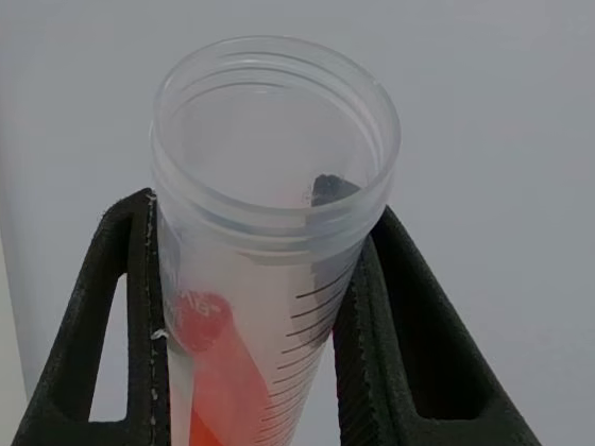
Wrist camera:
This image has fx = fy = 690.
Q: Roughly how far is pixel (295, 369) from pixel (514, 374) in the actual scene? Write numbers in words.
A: thirty centimetres
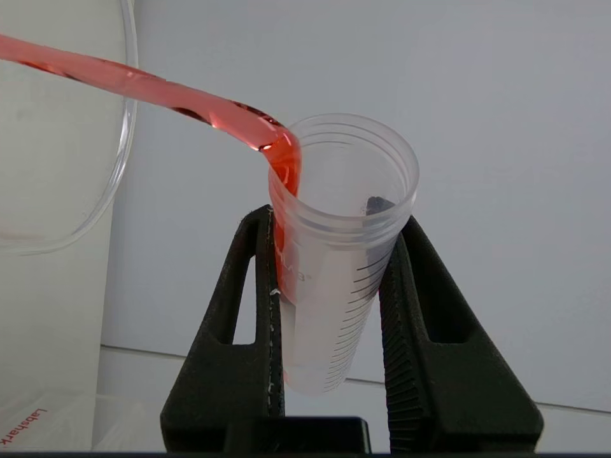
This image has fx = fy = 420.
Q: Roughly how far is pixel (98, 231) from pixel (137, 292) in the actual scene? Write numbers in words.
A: seven centimetres
